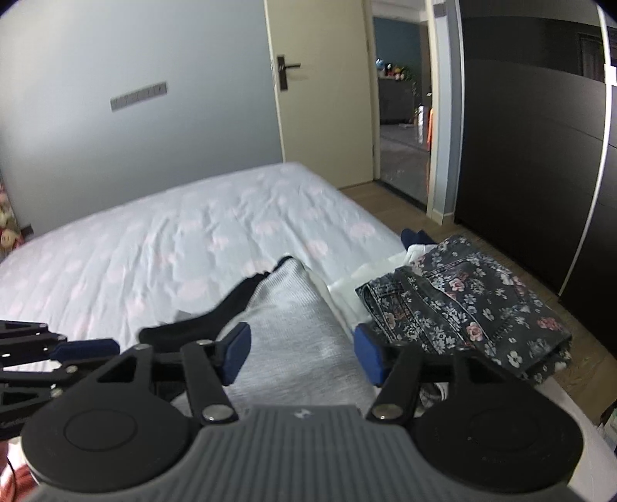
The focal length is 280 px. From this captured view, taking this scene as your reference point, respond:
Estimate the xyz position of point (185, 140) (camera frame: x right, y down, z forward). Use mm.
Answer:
(-842, -841, 1814)

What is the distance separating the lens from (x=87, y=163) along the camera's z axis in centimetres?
162.1

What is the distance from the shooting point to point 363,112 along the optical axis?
2.07m

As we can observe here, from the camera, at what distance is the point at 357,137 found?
2.16 m

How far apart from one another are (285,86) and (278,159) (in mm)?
555

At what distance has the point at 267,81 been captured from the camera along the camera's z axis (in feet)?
5.73

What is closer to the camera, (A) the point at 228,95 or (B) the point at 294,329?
(B) the point at 294,329

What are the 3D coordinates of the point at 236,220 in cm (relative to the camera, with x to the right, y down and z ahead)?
(-21.1, -12.1, 89.0)

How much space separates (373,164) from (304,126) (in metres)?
0.76

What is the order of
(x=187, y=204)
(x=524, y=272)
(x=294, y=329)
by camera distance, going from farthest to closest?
1. (x=524, y=272)
2. (x=187, y=204)
3. (x=294, y=329)

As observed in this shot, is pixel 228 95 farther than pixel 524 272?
Yes

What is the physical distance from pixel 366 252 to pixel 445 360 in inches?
24.02

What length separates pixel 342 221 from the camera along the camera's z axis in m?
0.82

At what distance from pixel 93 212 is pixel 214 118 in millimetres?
1196

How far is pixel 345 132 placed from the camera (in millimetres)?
2098

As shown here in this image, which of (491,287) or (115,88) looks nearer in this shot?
(491,287)

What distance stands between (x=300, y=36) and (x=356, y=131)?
88.4 centimetres

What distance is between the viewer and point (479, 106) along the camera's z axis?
117.7 centimetres

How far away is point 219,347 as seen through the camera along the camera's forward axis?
0.09 metres

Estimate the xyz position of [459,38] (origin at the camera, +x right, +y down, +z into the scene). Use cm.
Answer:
(86.9, -122.5, 106.8)

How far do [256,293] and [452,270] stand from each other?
27.2cm

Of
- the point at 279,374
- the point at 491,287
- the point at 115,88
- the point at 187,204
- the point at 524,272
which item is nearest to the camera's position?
the point at 279,374

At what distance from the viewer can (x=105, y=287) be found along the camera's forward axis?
2.129 ft
